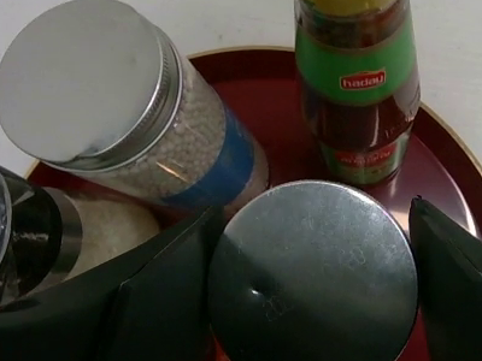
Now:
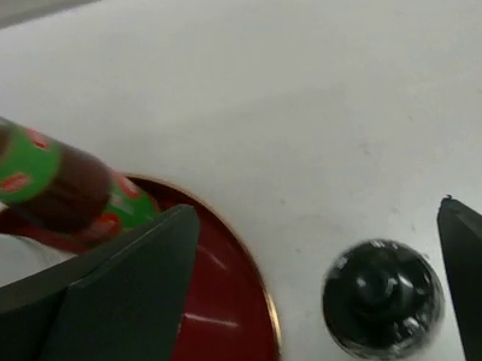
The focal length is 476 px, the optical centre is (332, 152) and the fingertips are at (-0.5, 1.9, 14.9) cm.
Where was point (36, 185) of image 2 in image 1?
[382, 91]
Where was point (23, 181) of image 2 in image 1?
[376, 80]
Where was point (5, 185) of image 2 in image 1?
[355, 80]
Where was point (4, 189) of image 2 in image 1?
[348, 83]
